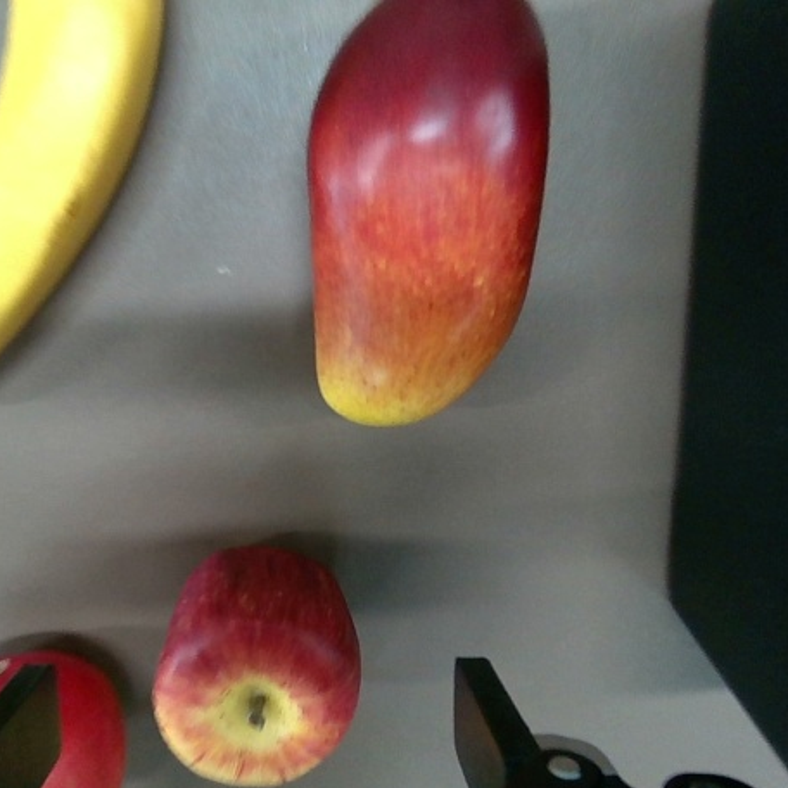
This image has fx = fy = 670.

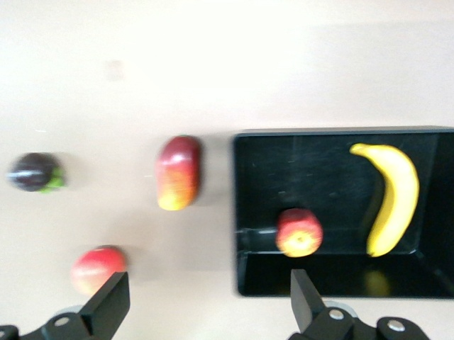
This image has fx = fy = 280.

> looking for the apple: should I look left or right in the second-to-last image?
left
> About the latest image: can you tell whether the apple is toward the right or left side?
right
